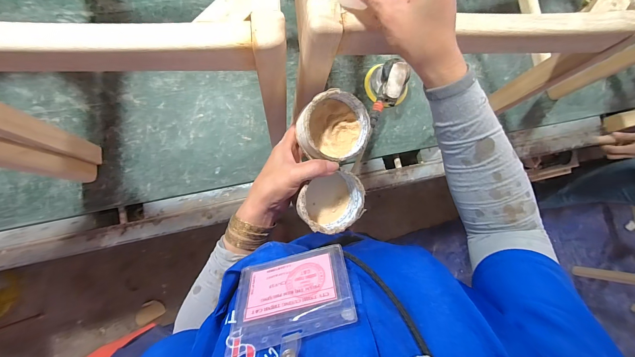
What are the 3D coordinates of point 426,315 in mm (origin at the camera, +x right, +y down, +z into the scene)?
(87, 110, 218)

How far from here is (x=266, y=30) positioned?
267 millimetres

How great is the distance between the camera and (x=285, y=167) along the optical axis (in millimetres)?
318

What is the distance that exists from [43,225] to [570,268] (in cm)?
246.8

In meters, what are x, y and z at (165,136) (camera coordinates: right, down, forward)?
(-0.369, -0.102, 0.663)

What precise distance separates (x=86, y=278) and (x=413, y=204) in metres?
1.566

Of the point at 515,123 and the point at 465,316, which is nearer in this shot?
the point at 465,316

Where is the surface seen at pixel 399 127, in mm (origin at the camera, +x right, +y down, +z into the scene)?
(222, -138, 734)

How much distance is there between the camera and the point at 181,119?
670 millimetres

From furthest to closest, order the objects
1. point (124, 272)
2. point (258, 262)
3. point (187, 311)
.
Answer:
1. point (124, 272)
2. point (187, 311)
3. point (258, 262)

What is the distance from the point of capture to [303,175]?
0.304 metres

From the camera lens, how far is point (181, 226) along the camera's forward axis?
646 mm

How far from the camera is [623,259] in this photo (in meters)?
1.708

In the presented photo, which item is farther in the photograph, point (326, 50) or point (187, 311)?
point (187, 311)

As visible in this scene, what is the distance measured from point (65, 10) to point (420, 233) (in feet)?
4.987

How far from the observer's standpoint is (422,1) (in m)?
0.221

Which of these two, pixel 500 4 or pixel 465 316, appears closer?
pixel 465 316

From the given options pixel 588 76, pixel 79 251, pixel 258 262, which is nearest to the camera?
pixel 258 262

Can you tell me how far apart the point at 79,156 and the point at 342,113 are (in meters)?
0.567

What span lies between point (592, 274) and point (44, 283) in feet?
9.305

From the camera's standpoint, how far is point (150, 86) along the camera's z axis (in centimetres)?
66.6

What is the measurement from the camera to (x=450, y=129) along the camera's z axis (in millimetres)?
273

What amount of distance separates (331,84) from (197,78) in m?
0.340
